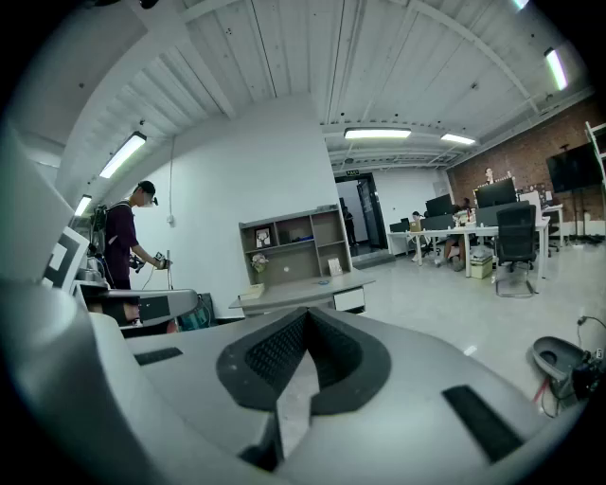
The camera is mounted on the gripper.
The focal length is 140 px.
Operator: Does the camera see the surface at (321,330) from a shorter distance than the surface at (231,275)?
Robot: yes
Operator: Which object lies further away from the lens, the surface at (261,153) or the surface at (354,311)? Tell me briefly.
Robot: That's the surface at (261,153).
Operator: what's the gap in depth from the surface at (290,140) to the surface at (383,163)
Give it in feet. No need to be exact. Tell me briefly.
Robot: Depth difference is 7 ft.
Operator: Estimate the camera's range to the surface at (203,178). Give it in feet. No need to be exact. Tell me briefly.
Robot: Roughly 4 ft from the viewpoint.
